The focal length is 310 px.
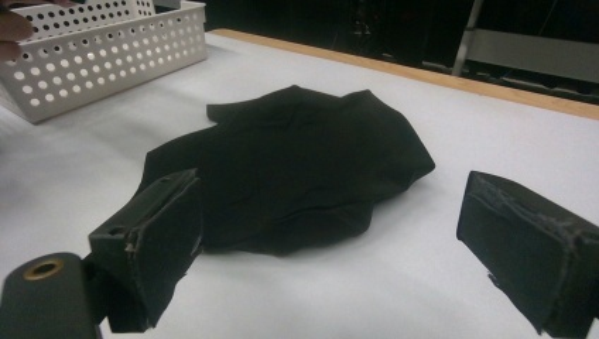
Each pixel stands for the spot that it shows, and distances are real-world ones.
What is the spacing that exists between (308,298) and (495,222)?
5.26 inches

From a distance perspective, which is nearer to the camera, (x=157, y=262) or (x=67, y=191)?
(x=157, y=262)

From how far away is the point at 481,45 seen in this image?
4.896 feet

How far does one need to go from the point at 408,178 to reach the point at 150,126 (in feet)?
0.92

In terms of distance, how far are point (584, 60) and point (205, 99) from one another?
5.452 ft

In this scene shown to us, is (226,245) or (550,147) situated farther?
(550,147)

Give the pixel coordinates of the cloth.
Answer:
(297, 163)

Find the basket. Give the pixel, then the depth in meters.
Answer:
[106, 48], 0.378 meters

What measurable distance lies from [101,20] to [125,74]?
0.21m

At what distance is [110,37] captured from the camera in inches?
14.93

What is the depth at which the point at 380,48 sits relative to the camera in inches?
75.59

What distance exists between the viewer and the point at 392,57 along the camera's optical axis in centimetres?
190.7

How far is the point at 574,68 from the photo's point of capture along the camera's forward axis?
1337 millimetres

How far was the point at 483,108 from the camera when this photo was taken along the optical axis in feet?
1.21

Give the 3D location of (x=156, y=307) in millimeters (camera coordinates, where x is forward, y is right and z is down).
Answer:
(68, -32, 31)

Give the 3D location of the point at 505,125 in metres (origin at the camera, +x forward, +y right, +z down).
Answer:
(0.336, 0.227, -0.049)

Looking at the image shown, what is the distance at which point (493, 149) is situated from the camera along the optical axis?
29.9 cm

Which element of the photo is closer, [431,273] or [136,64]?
[431,273]

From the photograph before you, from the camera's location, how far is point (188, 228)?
8.2 centimetres
